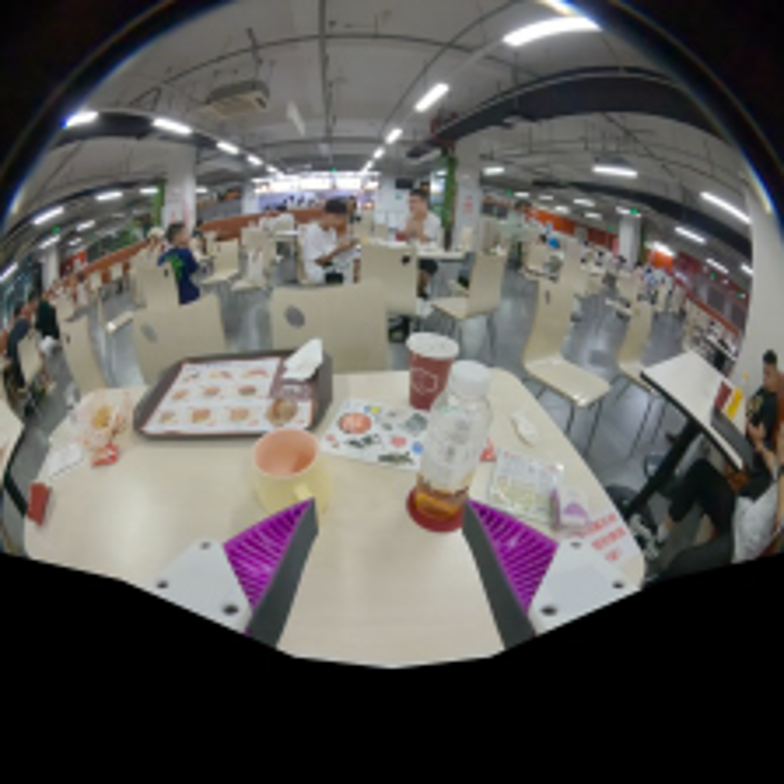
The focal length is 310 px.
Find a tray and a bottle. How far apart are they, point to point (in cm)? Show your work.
Tray: at (320, 386), depth ≈ 56.4 cm
Bottle: at (456, 439), depth ≈ 28.8 cm
Difference in the image plane ≈ 20.5 cm
Depth difference = 56.4 − 28.8 = 27.6 cm
Total distance = √(difference in the image plane² + depth difference²) = √(20.5² + 27.6²) = 34.4 cm
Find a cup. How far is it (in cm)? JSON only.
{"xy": [435, 358], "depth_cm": 49.9}
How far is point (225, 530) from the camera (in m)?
0.325
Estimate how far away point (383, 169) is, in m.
6.389
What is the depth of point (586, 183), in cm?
522.1
